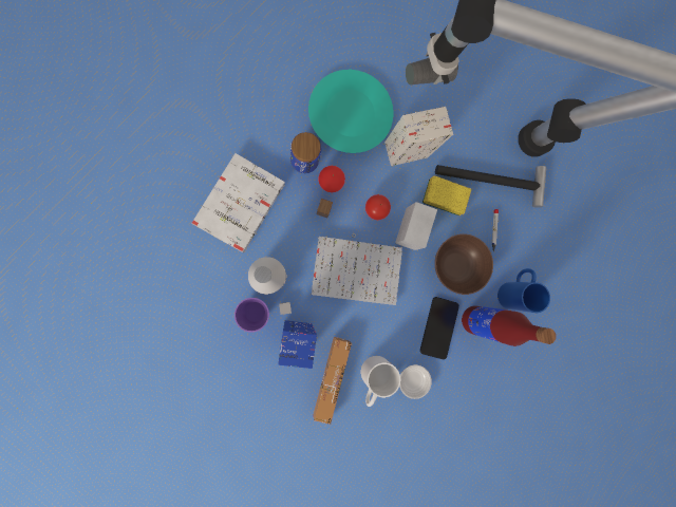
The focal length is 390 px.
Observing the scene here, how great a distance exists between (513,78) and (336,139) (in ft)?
1.787

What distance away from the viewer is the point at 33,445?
0.897m

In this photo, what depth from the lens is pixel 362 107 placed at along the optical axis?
1040 mm

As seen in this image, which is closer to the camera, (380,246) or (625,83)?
(380,246)

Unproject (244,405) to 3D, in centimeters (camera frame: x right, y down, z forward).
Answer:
(-22.9, 37.2, 95.7)

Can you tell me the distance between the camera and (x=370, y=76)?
3.397 ft

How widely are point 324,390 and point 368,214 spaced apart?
1.461 ft

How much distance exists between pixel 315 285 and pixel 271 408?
0.320 m

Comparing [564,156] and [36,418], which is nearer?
[36,418]

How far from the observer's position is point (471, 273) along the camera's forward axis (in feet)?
3.405

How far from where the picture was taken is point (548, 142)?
1.026m

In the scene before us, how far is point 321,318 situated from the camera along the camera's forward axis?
3.260 ft

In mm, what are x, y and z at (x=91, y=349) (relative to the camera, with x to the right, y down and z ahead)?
(-585, 227, 925)

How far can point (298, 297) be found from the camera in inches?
38.99

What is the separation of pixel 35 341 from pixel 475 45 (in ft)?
4.463

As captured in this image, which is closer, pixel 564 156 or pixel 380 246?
pixel 380 246

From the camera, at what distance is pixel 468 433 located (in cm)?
101.8

